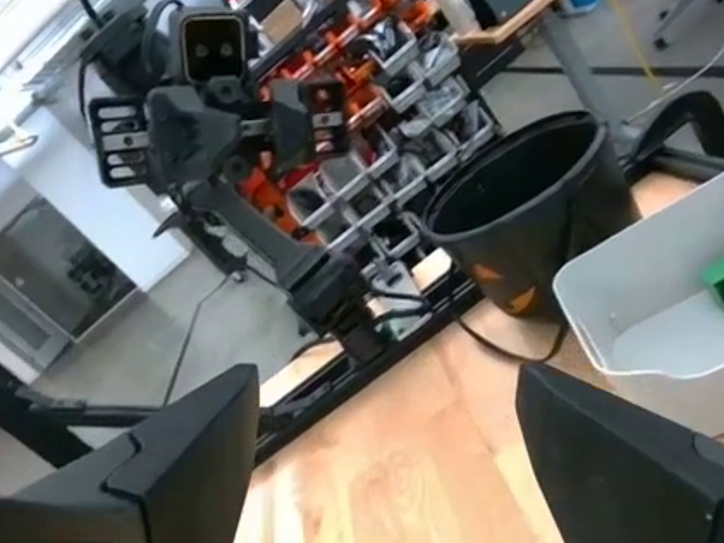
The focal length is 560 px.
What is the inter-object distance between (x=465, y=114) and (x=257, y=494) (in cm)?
182.2

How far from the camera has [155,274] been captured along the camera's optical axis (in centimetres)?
524.0

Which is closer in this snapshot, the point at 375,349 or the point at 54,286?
the point at 375,349

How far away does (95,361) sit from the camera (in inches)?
198.88

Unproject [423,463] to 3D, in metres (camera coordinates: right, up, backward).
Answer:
(0.055, -0.172, -0.494)

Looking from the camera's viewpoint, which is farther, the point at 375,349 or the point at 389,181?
the point at 389,181

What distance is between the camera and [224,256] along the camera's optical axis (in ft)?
13.710

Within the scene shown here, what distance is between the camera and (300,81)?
39.4 centimetres

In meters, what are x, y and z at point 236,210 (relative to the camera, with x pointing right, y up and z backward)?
(-0.156, 0.075, -0.681)

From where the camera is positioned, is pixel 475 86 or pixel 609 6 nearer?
pixel 475 86

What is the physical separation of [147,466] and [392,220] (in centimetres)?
221.0

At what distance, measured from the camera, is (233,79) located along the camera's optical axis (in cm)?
39.5

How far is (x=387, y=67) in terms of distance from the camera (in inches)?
80.00

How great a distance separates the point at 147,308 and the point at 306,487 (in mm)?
5109

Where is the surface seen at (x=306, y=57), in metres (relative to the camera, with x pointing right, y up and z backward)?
(-0.202, 0.772, -2.021)

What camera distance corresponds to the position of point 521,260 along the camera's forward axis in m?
0.458

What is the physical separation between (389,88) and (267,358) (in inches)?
62.82

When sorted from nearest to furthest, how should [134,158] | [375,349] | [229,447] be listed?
1. [229,447]
2. [134,158]
3. [375,349]

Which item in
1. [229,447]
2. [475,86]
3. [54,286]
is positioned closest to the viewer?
[229,447]

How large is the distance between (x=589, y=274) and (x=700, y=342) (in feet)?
0.291

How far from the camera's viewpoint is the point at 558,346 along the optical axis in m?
0.497

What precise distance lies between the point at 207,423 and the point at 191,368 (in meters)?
3.878

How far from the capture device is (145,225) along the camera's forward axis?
5111mm
